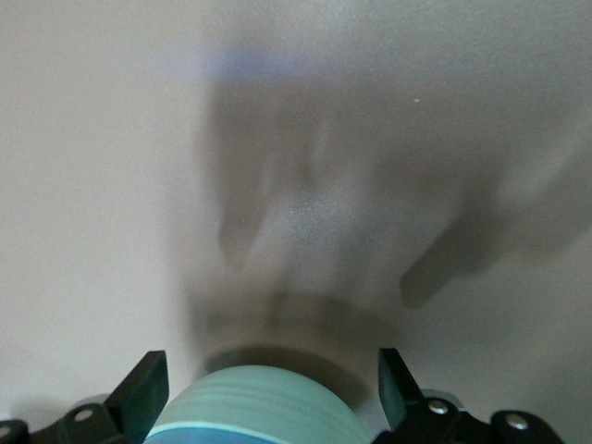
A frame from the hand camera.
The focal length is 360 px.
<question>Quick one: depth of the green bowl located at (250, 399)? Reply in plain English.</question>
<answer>Relative to the camera, the green bowl located at (250, 399) sits at a depth of 16.1 cm.</answer>
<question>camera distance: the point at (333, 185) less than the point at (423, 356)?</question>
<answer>Yep.</answer>
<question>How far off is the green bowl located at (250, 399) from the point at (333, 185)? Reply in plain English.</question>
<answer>The straight-line distance between the point at (333, 185) and the green bowl located at (250, 399) is 10.2 cm.</answer>
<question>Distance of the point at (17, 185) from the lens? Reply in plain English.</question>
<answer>The depth of the point at (17, 185) is 18.5 cm.</answer>
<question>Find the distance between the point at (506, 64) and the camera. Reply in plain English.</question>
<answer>The distance from the camera to the point at (506, 64) is 11.0 cm.</answer>
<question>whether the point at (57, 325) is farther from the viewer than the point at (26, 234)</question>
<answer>Yep.</answer>
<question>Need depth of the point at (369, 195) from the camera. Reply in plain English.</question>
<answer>The range from the camera to the point at (369, 195) is 14.2 cm.</answer>
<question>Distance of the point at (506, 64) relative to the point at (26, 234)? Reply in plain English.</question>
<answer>The straight-line distance between the point at (26, 234) and the point at (506, 64) is 24.6 cm.</answer>
